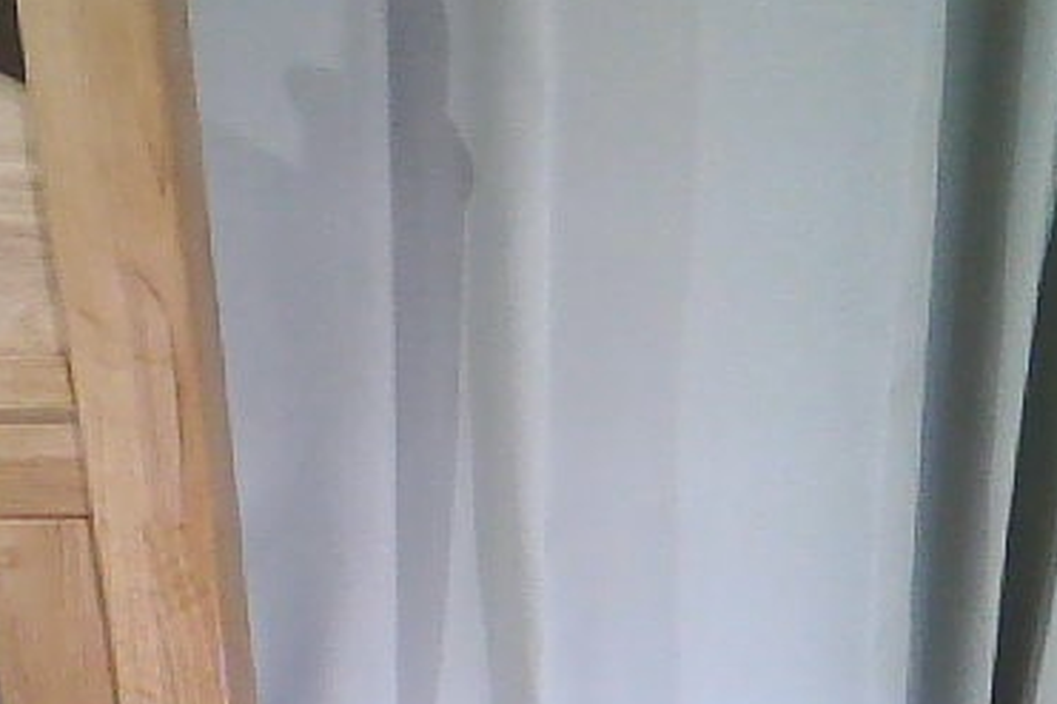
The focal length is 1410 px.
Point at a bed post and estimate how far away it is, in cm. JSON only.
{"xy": [101, 1], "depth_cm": 62.5}
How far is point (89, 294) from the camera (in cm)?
67.6
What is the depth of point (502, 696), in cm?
84.9
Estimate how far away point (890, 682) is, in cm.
86.4
